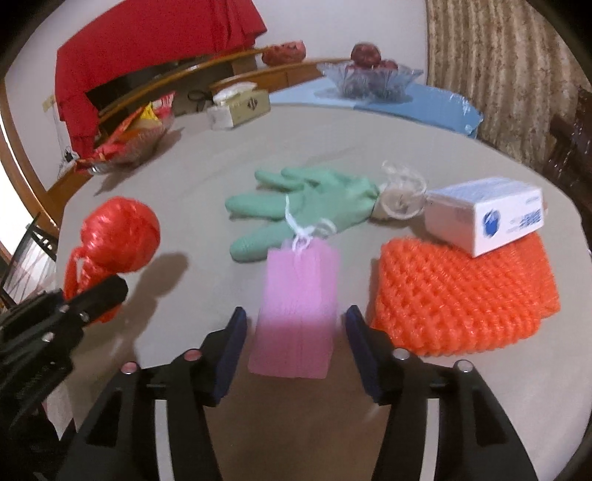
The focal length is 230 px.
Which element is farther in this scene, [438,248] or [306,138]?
[306,138]

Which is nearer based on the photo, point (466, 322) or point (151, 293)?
point (466, 322)

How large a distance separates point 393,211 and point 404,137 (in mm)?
201

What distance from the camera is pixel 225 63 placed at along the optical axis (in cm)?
81.6

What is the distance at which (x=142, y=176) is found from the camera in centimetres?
34.9

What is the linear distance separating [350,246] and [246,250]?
0.244ft

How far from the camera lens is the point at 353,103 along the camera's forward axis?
15.79 inches

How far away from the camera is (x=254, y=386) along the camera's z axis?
0.110 metres

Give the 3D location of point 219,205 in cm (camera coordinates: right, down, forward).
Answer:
(-8.0, -4.9, 22.4)

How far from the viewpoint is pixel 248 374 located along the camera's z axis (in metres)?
0.115

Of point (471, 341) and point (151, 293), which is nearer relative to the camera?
point (471, 341)

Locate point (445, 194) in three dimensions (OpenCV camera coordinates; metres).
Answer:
(0.096, -0.038, 0.120)

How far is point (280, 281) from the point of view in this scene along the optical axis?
130 millimetres

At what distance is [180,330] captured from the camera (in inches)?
5.42

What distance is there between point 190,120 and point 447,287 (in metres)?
0.787

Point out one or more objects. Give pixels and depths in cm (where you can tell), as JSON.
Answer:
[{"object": "small white box", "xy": [488, 214], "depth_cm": 9.3}, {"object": "orange foam net", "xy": [462, 292]}, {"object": "pink face mask", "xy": [298, 310], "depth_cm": 11.4}, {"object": "green rubber glove", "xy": [299, 207], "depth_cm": 17.3}]

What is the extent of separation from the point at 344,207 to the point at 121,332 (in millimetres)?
209

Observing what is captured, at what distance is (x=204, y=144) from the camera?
37.0cm
